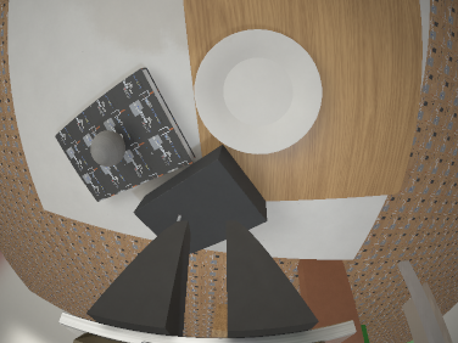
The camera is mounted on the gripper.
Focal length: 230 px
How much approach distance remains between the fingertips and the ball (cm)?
18.1 cm.

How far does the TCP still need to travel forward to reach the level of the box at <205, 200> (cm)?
17.0 cm.

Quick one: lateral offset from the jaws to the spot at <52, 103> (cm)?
Left: 32.7 cm.

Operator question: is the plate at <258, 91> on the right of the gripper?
Yes.

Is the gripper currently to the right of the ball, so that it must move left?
Yes.

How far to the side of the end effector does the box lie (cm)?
Left: 1.6 cm.

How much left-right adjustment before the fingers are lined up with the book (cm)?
Left: 12.0 cm.

